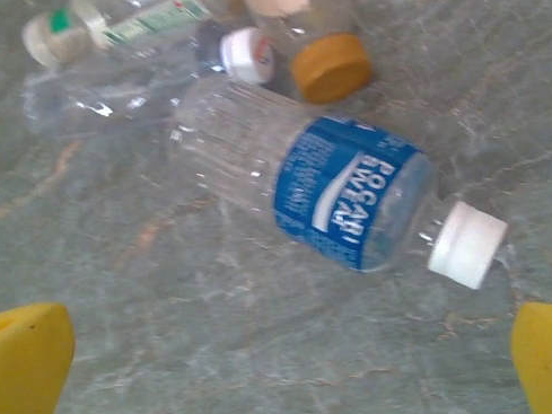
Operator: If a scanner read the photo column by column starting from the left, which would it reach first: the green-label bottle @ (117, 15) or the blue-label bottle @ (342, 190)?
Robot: The green-label bottle
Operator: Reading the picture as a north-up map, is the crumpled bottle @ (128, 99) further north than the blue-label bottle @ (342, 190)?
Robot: Yes
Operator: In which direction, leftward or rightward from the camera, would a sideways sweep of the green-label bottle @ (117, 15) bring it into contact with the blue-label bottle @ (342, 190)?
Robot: Rightward
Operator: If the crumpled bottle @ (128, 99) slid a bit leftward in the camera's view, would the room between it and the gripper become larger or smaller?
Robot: Larger
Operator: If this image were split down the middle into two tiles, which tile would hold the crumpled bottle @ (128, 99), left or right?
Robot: Left
